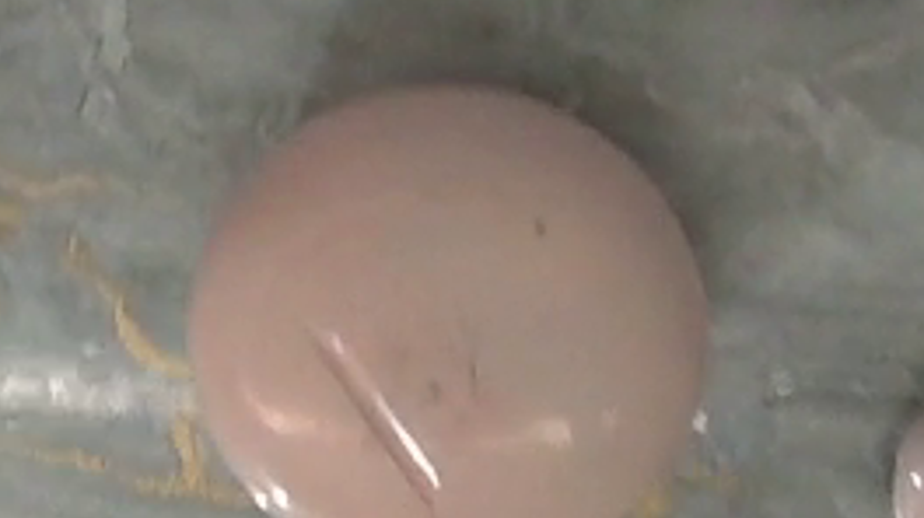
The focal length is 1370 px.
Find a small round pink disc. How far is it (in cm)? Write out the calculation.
Pixel: (449, 316)
Edges: (190, 334), (705, 334)
Size in the image = 705 - 190 = 515 px
Actual size ≈ 4.9 cm
Distance = focal length * actual size / size in the image = 1370 * 4.9 / 515 = 13.0 cm
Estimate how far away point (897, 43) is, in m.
0.13
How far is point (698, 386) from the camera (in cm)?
13.0
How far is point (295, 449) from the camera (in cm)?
13.1
